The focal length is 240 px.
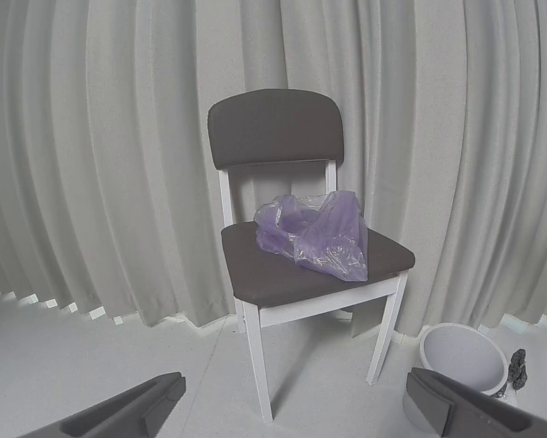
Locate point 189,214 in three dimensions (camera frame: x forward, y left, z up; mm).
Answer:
(755, 265, 19)

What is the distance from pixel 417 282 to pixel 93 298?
135.3 cm

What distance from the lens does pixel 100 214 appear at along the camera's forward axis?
788 millimetres

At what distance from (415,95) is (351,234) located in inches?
18.35

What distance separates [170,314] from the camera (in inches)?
36.42

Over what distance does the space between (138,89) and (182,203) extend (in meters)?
0.382

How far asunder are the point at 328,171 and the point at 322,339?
1.912 ft

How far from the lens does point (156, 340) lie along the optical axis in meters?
0.810

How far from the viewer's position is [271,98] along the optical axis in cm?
64.8

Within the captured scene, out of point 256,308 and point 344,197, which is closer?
point 256,308

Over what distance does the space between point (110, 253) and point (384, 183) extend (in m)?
0.980

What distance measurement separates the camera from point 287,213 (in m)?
0.540

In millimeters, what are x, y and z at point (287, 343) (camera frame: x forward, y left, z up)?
(782, -47, -434)

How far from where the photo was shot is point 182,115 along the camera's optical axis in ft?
2.200

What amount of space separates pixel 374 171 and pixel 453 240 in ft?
1.247

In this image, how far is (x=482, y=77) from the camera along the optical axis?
506mm

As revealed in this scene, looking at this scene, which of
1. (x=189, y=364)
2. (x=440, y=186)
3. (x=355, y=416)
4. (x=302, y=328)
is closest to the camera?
(x=355, y=416)

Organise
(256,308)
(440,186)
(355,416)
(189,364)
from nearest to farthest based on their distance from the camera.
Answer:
1. (256,308)
2. (355,416)
3. (440,186)
4. (189,364)

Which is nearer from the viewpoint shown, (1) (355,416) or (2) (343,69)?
(1) (355,416)

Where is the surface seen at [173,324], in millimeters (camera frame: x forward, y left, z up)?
(900, 419, -419)

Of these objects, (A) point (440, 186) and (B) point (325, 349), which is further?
(B) point (325, 349)

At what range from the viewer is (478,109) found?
54.2cm

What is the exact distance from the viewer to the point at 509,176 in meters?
0.509
